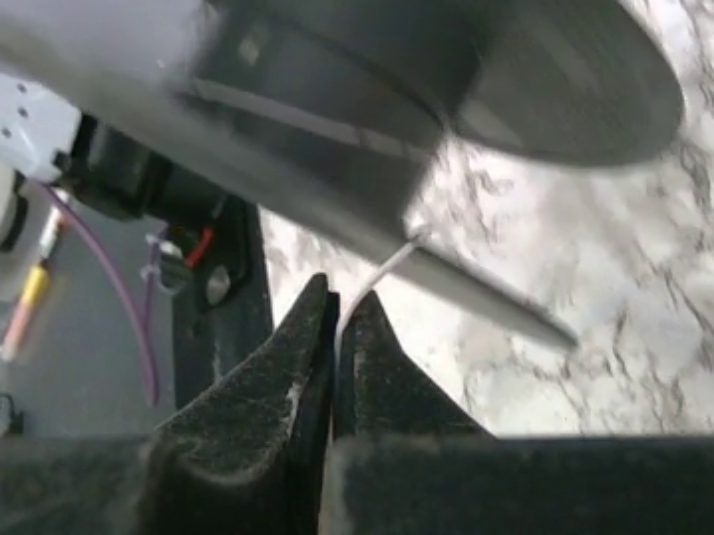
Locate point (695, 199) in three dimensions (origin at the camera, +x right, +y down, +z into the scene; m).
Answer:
(0.153, -0.031, 0.346)

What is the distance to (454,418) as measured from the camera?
0.086 m

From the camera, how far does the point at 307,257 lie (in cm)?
56.6

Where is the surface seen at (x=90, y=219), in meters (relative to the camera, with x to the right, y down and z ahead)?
(-0.310, -0.057, 0.914)

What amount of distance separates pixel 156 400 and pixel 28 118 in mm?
253

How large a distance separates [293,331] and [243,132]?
3.45 inches

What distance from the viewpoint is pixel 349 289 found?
51.9 centimetres

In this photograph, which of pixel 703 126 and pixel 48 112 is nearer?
pixel 703 126

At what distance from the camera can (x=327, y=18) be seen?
0.195 meters

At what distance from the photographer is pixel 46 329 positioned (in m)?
0.916

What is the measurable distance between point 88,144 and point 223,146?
443mm

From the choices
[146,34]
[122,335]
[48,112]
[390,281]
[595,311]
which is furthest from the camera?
[146,34]

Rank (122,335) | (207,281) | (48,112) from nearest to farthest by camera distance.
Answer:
1. (48,112)
2. (207,281)
3. (122,335)

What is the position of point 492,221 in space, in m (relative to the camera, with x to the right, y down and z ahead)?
(0.076, -0.026, 0.437)

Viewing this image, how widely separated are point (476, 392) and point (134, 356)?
0.408 meters

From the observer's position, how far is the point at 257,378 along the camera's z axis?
9.9 centimetres

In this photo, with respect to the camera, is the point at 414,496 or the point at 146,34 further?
the point at 146,34

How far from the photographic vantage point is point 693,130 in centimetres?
35.6

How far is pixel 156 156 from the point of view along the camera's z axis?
2.004 feet

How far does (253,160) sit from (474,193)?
287 mm

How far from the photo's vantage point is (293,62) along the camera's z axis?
7.61 inches

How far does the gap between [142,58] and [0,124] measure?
38.4cm
